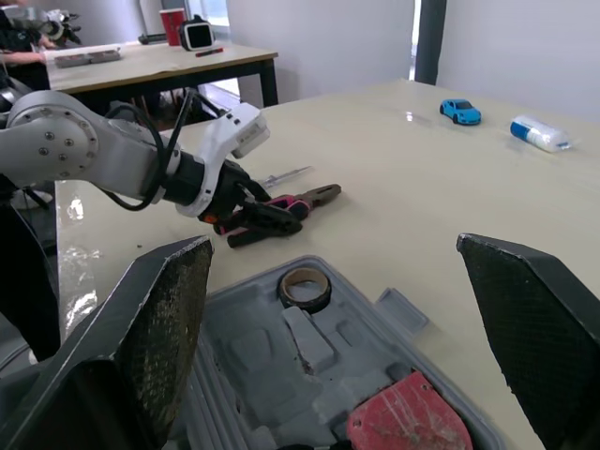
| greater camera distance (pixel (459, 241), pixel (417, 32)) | pixel (417, 32) |
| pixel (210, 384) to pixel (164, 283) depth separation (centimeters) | 15.7 |
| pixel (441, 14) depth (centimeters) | 81.6 |
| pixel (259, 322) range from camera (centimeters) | 27.1 |
